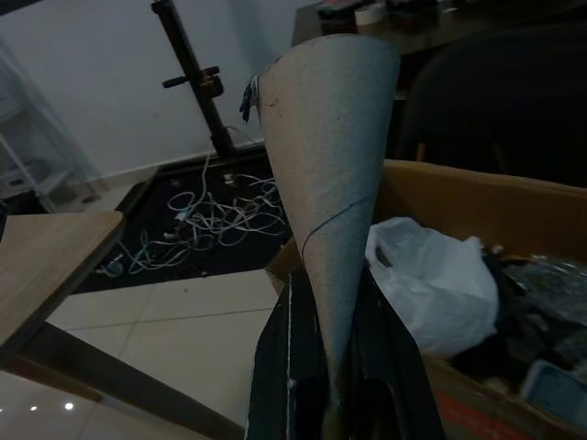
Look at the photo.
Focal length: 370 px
Which of the two, the point at column 304, row 79 or the point at column 78, row 220, is further from the camera? point at column 78, row 220
What's the 3D distance the point at column 78, row 220 to the point at column 461, row 281 (metres)? Roughly is fine. Digits only. 0.49
Which one is closer up, the point at column 461, row 281 or the point at column 557, row 375? point at column 557, row 375
